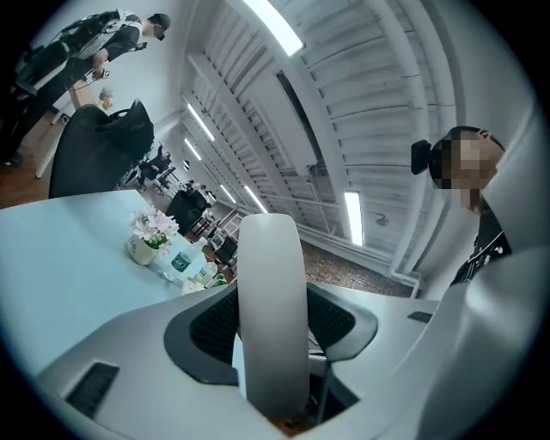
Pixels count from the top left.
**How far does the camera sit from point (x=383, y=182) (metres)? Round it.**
1.58 m

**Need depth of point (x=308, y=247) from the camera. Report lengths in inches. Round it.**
141 in

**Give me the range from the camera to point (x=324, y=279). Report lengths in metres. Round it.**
2.71 m

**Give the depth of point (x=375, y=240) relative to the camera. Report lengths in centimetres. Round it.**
244 cm

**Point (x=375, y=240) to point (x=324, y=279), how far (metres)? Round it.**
1.47 m

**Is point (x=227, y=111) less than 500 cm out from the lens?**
yes

